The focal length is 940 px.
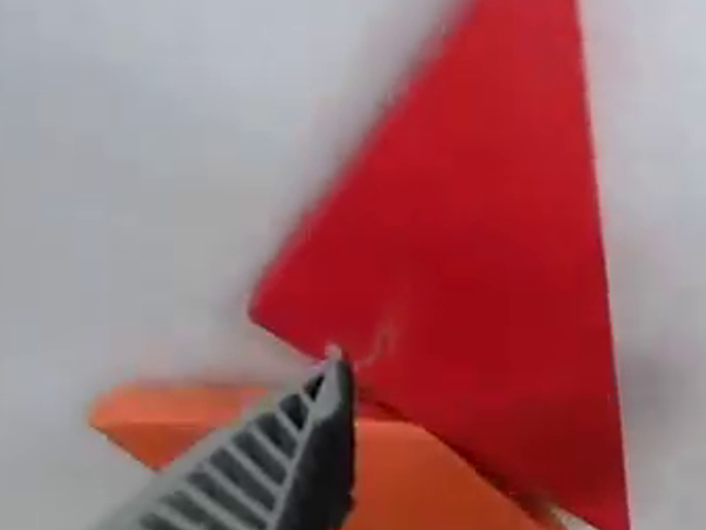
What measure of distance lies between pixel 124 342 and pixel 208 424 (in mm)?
19

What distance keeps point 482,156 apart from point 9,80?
64 millimetres

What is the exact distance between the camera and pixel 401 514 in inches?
5.80

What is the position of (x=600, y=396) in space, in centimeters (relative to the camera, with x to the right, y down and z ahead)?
(3.7, 2.0, 13.9)

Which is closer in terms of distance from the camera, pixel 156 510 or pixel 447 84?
pixel 156 510

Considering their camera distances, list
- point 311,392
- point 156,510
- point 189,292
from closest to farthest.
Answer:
1. point 156,510
2. point 311,392
3. point 189,292

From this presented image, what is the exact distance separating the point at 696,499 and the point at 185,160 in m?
0.10

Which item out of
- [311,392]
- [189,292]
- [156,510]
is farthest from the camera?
[189,292]

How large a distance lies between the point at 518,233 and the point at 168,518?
0.06 metres

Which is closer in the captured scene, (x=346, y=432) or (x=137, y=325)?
(x=346, y=432)

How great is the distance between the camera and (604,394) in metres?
0.14

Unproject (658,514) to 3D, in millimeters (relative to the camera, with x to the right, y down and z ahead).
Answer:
(51, 42, 158)

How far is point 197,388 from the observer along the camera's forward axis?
14.7 cm

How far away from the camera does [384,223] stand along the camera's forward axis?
13.0 cm

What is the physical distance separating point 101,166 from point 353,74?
3.7 centimetres

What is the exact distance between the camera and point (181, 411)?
140 millimetres

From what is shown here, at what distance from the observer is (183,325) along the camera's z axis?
0.471 ft

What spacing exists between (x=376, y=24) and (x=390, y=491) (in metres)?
0.07

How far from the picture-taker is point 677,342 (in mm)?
143

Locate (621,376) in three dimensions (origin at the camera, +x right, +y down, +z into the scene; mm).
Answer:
(42, 17, 146)

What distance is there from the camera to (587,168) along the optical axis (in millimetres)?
124

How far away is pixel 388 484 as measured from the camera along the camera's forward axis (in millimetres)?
145

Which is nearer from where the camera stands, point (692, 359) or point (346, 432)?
point (346, 432)
